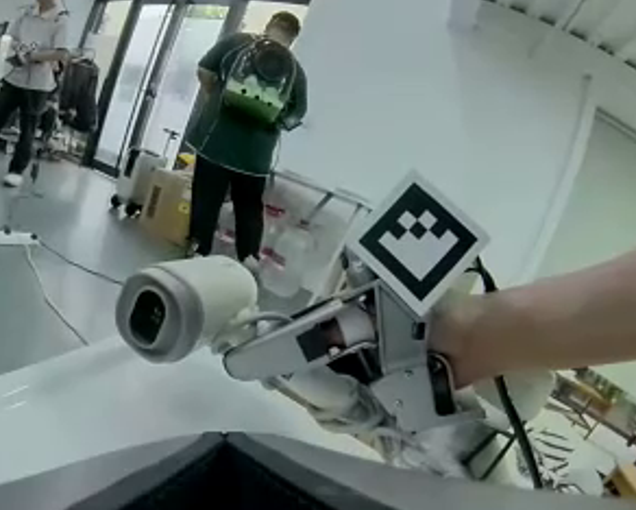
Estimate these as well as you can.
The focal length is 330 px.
Q1. Quick one: depth of point x=323, y=140 in metres? Round it.
A1. 2.6 m.

Q2. What's the depth to point x=212, y=386 in metres? Round it.
A2. 0.3 m.

Q3. how far point x=323, y=140 from point x=353, y=73
[metres] Round it.
A3. 0.6 m.

